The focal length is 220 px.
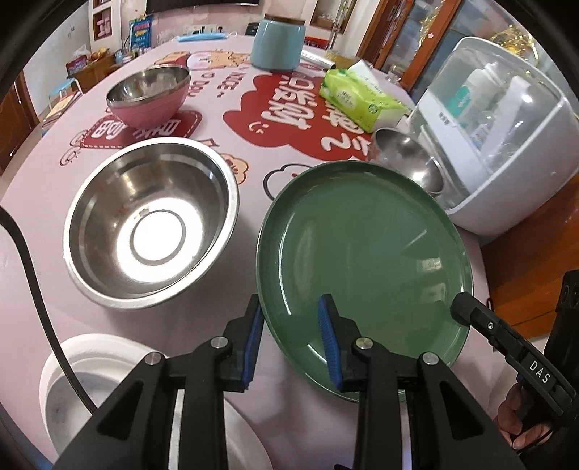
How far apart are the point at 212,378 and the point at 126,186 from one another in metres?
0.189

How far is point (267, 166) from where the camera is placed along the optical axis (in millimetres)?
238

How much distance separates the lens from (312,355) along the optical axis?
0.115 metres

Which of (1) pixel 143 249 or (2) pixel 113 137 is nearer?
(1) pixel 143 249

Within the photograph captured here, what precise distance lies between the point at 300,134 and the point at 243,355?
0.282 metres

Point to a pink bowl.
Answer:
(148,94)

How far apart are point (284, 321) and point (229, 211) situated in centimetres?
7.9

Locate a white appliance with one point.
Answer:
[507,145]

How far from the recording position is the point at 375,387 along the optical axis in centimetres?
5.3

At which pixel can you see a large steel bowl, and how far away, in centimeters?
[152,224], 18.0 centimeters

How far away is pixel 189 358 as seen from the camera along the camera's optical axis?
0.070 metres

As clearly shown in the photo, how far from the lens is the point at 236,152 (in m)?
0.238

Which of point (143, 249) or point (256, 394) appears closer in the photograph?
point (256, 394)

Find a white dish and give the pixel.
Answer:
[54, 392]

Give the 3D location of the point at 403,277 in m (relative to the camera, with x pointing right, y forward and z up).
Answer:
(0.084, 0.147, -0.024)

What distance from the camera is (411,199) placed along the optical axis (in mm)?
168

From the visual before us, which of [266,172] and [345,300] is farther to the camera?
[266,172]

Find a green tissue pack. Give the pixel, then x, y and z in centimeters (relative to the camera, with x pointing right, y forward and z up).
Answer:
(358, 98), at (11.1, 28.4, 23.3)

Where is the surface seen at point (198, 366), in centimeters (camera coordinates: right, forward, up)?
(-3.0, 6.3, -4.1)

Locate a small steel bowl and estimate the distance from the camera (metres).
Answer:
(405, 156), 0.244 metres

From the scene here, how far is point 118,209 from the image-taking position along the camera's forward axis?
0.162 m

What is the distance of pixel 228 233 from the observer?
137 mm

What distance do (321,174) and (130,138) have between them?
263 millimetres
